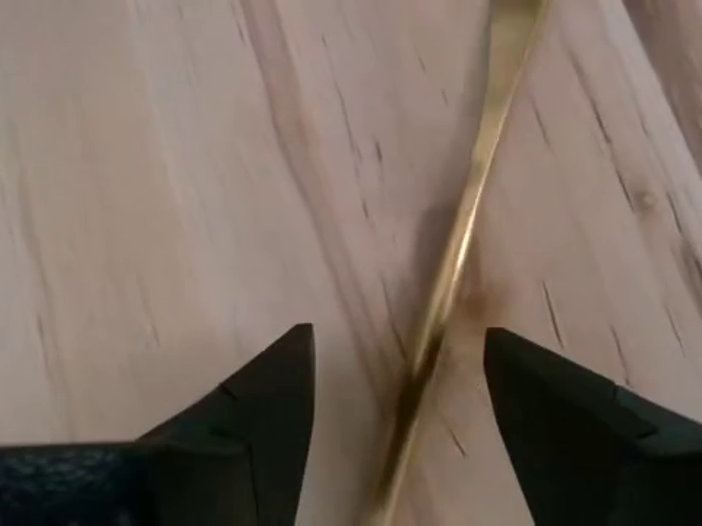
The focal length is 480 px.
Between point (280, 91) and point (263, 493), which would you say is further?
point (280, 91)

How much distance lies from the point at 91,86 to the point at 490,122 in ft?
0.386

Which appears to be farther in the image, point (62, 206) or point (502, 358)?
point (62, 206)

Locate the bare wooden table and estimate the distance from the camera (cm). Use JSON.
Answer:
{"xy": [81, 189], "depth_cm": 14.0}

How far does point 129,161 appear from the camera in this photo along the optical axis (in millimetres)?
139

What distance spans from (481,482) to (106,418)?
0.330 ft

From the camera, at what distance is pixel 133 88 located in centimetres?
14.2

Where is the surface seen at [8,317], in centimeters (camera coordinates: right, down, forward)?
(-9.9, 1.6, 13.9)

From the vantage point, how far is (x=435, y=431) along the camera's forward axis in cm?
11.7

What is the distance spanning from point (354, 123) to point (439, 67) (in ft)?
0.090

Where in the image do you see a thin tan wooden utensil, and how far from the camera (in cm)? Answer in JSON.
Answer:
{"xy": [468, 219], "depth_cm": 12.1}

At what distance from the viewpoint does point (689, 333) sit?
11.0 centimetres

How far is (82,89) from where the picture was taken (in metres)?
0.144

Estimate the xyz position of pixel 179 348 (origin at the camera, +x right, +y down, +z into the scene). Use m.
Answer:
(-0.046, 0.023, 0.130)

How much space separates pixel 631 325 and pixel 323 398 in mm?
78

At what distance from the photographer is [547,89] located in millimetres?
122

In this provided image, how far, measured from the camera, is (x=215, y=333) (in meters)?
0.129

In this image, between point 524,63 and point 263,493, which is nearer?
point 263,493

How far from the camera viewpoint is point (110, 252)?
13.6cm
